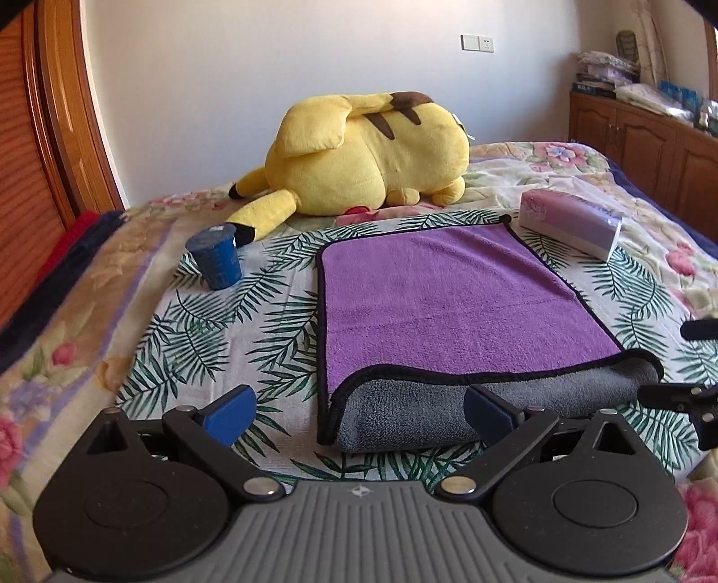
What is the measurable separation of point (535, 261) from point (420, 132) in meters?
0.317

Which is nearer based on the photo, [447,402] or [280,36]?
[447,402]

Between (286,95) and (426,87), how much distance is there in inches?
25.72

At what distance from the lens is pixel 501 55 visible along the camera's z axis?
1.172 m

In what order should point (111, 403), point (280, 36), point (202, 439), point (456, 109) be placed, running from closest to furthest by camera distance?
point (202, 439) → point (111, 403) → point (280, 36) → point (456, 109)

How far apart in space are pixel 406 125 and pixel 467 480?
593mm

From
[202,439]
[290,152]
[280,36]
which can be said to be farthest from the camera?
[280,36]

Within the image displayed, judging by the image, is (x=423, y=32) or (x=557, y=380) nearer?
(x=557, y=380)

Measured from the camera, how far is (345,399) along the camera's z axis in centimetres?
20.0

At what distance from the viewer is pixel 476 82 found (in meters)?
1.274

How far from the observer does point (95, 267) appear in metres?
0.459

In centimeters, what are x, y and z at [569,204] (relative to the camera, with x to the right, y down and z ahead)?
(28.8, -14.8, 38.3)

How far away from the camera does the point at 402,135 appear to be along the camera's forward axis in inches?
20.85

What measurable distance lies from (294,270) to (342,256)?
0.206 ft

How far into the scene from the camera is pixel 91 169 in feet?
3.580

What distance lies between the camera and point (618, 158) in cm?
110.7

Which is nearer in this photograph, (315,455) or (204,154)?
(315,455)

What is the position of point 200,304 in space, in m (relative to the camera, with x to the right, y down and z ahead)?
(-0.197, -0.008, 0.375)

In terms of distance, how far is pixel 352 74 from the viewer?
1230 mm

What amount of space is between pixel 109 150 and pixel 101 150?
0.070 meters

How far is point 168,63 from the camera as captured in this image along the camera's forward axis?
3.366ft

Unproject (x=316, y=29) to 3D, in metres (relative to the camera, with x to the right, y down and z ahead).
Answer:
(-0.204, -1.237, 1.067)

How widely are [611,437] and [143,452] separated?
129mm
